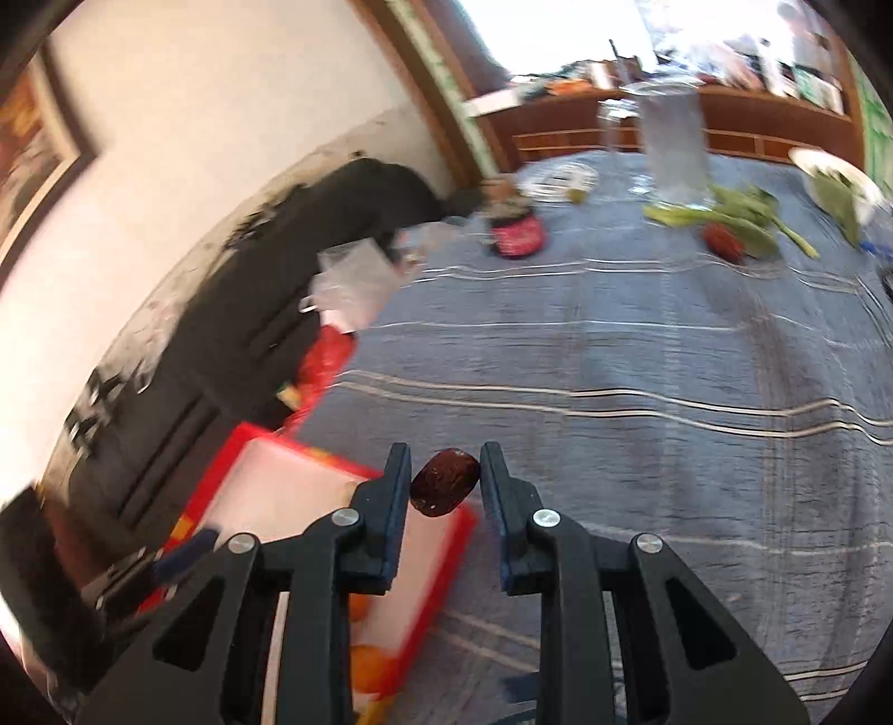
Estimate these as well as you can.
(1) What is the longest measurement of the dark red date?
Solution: about 2.8 centimetres
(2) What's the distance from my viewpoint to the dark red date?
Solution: about 11.7 centimetres
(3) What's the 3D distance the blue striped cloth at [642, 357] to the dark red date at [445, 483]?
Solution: about 17.3 centimetres
